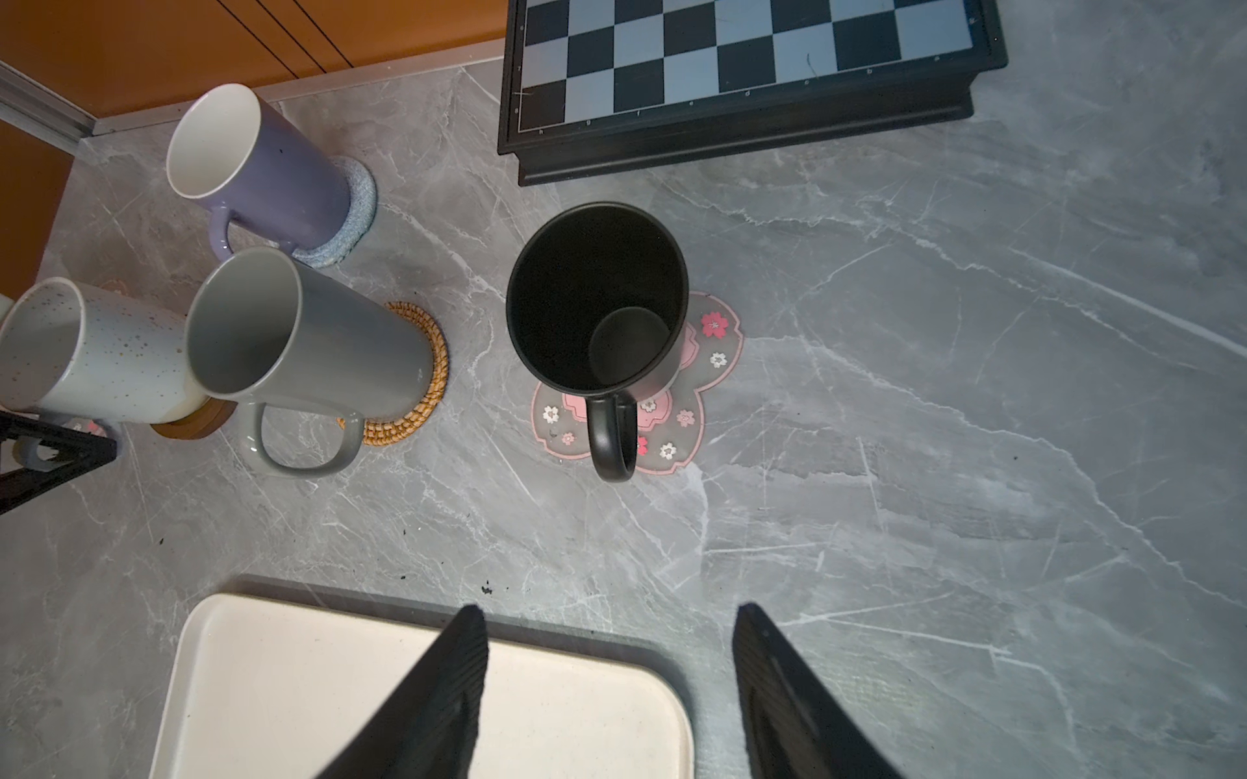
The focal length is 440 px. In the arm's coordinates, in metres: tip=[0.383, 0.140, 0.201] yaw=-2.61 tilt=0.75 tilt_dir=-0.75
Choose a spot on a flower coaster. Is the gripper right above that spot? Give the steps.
Flower coaster: pixel (673, 412)
Where the gripper would land: (682, 538)
Gap right in the image ~ -0.003 m
Gap up in the image ~ 0.074 m
Image right, in the arm's axes = (cos(yaw), sin(yaw)) = (cos(-2.61), sin(-2.61)) = (-0.862, -0.507)
Image up, in the arm's axes = (-sin(yaw), cos(yaw)) = (0.507, -0.862)
Move = gap right * image right + gap up * image up = -0.003 * (-0.862, -0.507) + 0.074 * (0.507, -0.862) = (0.040, -0.062) m
Goal = tip + move = (0.383, 0.140) + (0.040, -0.062) = (0.423, 0.078) m
Length of the move = sqrt(0.040**2 + (-0.062)**2) = 0.074 m
Lined up (within 0.02 m)? 0.074 >= 0.02, so no
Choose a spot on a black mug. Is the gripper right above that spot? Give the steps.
Black mug: pixel (599, 277)
Where the gripper would land: (682, 538)
Gap right in the image ~ -0.038 m
Gap up in the image ~ 0.144 m
Image right, in the arm's axes = (cos(yaw), sin(yaw)) = (cos(-2.61), sin(-2.61)) = (-0.862, -0.507)
Image up, in the arm's axes = (-sin(yaw), cos(yaw)) = (0.507, -0.862)
Move = gap right * image right + gap up * image up = -0.038 * (-0.862, -0.507) + 0.144 * (0.507, -0.862) = (0.106, -0.105) m
Goal = tip + move = (0.383, 0.140) + (0.106, -0.105) = (0.489, 0.035) m
Length of the move = sqrt(0.106**2 + (-0.105)**2) = 0.149 m
Lined up (within 0.02 m)? 0.149 >= 0.02, so no
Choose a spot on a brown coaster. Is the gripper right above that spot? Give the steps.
Brown coaster: pixel (383, 433)
Where the gripper would land: (682, 538)
Gap right in the image ~ -0.221 m
Gap up in the image ~ 0.068 m
Image right, in the arm's axes = (cos(yaw), sin(yaw)) = (cos(-2.61), sin(-2.61)) = (-0.862, -0.507)
Image up, in the arm's axes = (-sin(yaw), cos(yaw)) = (0.507, -0.862)
Move = gap right * image right + gap up * image up = -0.221 * (-0.862, -0.507) + 0.068 * (0.507, -0.862) = (0.225, 0.053) m
Goal = tip + move = (0.383, 0.140) + (0.225, 0.053) = (0.608, 0.193) m
Length of the move = sqrt(0.225**2 + 0.053**2) = 0.231 m
Lined up (within 0.02 m)? 0.231 >= 0.02, so no
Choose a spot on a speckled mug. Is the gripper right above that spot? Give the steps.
Speckled mug: pixel (93, 352)
Where the gripper would land: (682, 538)
Gap right in the image ~ -0.376 m
Gap up in the image ~ 0.113 m
Image right, in the arm's axes = (cos(yaw), sin(yaw)) = (cos(-2.61), sin(-2.61)) = (-0.862, -0.507)
Image up, in the arm's axes = (-sin(yaw), cos(yaw)) = (0.507, -0.862)
Move = gap right * image right + gap up * image up = -0.376 * (-0.862, -0.507) + 0.113 * (0.507, -0.862) = (0.381, 0.093) m
Goal = tip + move = (0.383, 0.140) + (0.381, 0.093) = (0.764, 0.233) m
Length of the move = sqrt(0.381**2 + 0.093**2) = 0.392 m
Lined up (within 0.02 m)? 0.392 >= 0.02, so no
